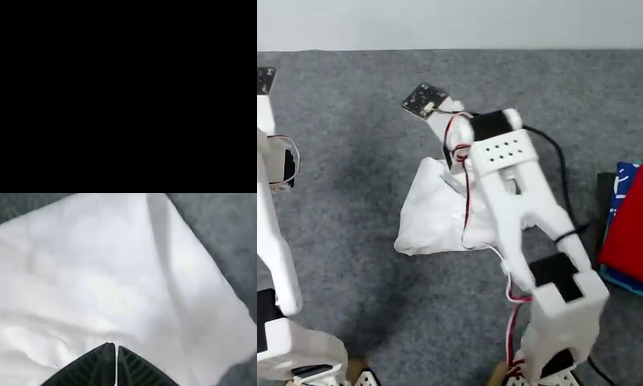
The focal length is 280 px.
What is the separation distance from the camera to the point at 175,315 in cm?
19.0

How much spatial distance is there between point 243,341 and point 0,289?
6.53 inches

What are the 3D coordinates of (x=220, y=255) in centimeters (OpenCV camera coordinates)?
(6.2, -2.3, 19.3)

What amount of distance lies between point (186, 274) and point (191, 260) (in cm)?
1.0

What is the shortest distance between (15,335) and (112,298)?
65 mm

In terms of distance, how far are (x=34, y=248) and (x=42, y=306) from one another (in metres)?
0.036

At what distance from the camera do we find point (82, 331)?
0.185 m

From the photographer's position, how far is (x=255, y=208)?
0.623 ft

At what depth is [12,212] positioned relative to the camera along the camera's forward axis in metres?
0.178

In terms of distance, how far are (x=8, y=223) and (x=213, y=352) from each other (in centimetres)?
15.8

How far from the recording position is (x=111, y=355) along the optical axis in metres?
0.125

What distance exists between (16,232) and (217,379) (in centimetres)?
16.8

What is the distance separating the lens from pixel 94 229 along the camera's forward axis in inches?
6.94

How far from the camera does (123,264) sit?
7.09 inches

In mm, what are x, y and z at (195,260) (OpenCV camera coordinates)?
(44, -19, 189)

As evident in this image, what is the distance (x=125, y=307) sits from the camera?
18.4 centimetres

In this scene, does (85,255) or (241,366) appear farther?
(241,366)

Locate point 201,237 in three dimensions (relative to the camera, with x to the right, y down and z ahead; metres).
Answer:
(0.048, -0.034, 0.190)

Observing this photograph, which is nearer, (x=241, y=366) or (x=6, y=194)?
(x=6, y=194)

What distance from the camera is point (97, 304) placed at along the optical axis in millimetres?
182
